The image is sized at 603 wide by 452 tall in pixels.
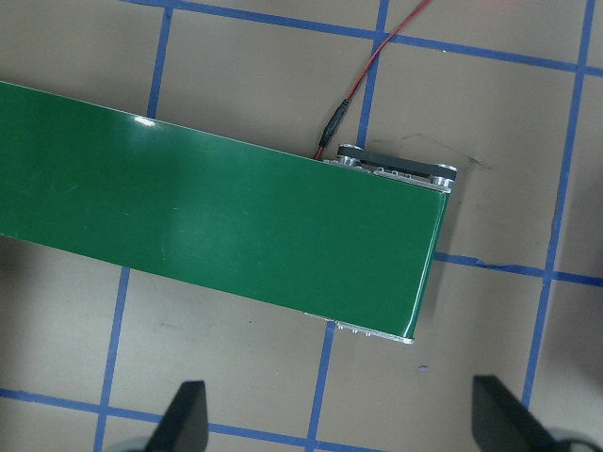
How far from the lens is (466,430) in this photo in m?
0.51

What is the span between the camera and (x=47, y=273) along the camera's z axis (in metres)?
0.51

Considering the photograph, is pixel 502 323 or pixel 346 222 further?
pixel 502 323

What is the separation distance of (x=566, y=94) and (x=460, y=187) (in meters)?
0.16

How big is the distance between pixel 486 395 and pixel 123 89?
0.50 meters

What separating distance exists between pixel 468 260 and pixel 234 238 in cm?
27.1

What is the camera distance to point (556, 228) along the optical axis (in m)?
0.51

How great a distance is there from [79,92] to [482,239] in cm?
49.9

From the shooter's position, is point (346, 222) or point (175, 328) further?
point (175, 328)

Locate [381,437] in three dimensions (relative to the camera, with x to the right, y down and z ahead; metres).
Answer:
(0.087, 0.251, 0.509)

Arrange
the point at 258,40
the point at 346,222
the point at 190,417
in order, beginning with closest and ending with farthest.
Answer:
the point at 190,417
the point at 346,222
the point at 258,40

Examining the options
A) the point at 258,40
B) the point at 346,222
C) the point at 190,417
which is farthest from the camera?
the point at 258,40

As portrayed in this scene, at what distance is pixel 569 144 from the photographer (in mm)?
503

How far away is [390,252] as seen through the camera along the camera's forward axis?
43.9cm

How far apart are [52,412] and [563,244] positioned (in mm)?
632

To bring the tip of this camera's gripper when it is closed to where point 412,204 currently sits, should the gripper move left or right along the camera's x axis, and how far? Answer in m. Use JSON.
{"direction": "right", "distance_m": 0.095}

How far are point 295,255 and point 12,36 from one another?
0.42 meters

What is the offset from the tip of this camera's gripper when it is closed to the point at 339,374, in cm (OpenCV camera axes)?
(2.7, 11.7, 34.9)

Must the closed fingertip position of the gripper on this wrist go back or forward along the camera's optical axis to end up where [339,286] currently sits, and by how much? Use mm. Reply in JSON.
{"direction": "forward", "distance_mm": 280}

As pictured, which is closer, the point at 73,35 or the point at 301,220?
the point at 301,220

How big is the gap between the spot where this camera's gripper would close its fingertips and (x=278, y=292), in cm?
28.3

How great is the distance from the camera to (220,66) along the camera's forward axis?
504mm

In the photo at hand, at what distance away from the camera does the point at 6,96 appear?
1.444 feet

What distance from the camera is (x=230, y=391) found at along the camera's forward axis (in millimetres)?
510

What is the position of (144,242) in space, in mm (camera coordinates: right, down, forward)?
(-165, 20, 441)

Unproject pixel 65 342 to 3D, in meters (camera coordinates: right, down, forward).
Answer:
(-0.284, 0.140, 0.510)

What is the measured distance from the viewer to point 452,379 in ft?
1.67
